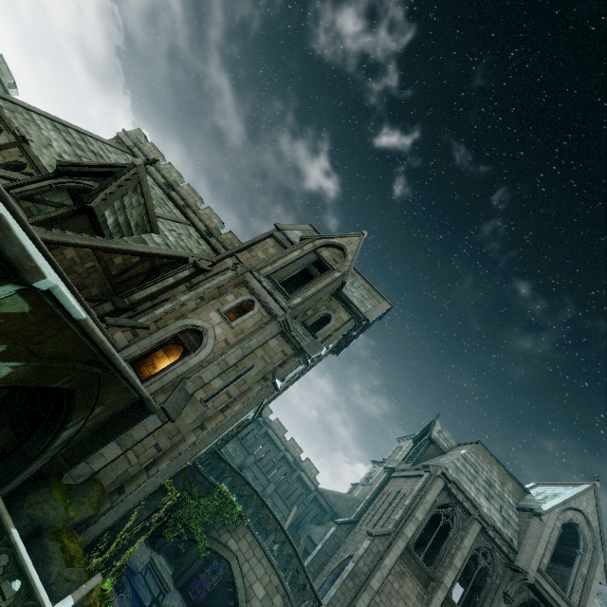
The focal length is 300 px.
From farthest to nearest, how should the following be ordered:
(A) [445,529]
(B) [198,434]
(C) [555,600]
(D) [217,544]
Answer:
(A) [445,529] → (C) [555,600] → (D) [217,544] → (B) [198,434]

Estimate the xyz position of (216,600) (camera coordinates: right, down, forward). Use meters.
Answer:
(-7.36, 25.21, 25.73)

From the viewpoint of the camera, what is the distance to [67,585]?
9.31 meters

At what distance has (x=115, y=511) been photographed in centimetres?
1145

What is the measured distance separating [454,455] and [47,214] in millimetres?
30293

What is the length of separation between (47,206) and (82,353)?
12343mm

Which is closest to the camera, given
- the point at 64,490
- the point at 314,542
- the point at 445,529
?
the point at 64,490

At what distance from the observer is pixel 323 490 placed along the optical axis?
3606cm

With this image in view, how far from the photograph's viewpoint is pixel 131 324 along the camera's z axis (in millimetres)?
14438

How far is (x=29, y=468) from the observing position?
9.18m

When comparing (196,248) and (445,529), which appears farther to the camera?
(445,529)

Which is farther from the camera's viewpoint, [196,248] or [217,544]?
[196,248]

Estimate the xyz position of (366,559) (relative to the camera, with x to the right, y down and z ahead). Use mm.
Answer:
(3783, 15330, 18203)

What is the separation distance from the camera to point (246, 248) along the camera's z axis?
21.4 m

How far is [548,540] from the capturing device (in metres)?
20.4

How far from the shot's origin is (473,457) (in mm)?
24625

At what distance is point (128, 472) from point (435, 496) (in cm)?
1894

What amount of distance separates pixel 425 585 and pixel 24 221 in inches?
1035

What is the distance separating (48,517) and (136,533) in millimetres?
4306

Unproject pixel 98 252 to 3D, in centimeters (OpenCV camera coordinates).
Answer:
(-997, -246, 1474)

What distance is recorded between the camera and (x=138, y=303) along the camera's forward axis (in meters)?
17.4

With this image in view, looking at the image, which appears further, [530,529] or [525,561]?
[530,529]

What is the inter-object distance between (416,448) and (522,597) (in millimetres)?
11167
